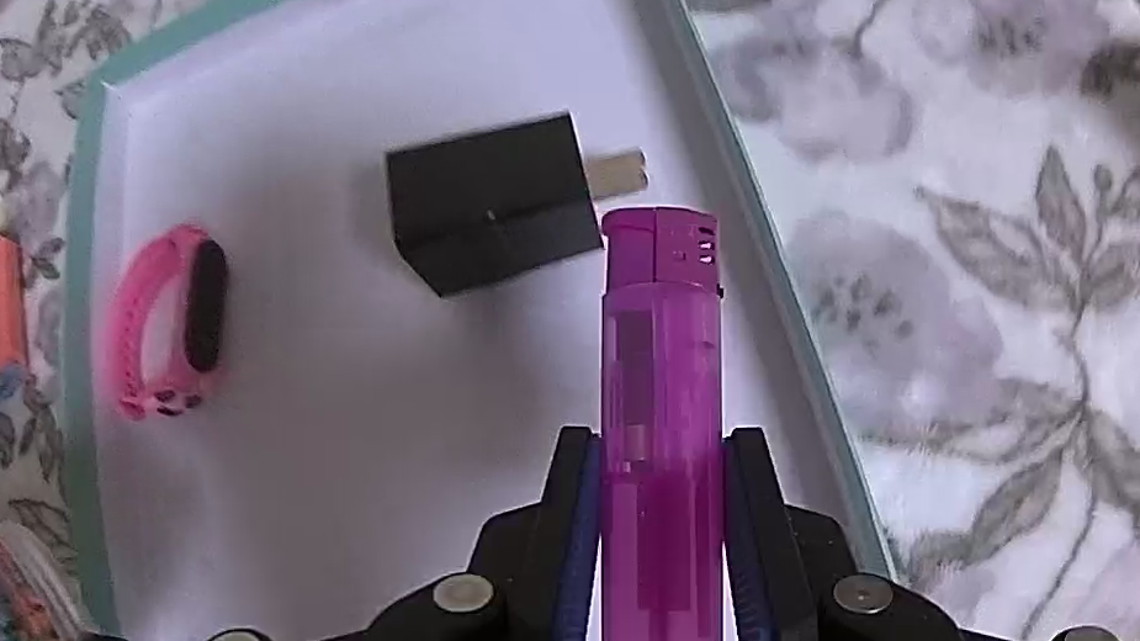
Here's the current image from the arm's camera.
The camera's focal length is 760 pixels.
Operator: Is the black box at pixel 498,202 small enough across to fit a 0.1 metres opening?
Robot: Yes
Operator: checking depth order, the purple lighter or the black box at pixel 498,202 nearer the camera?
Robot: purple lighter
Operator: Camera-to-white tray range, in m? Just the number.
Robot: 0.211
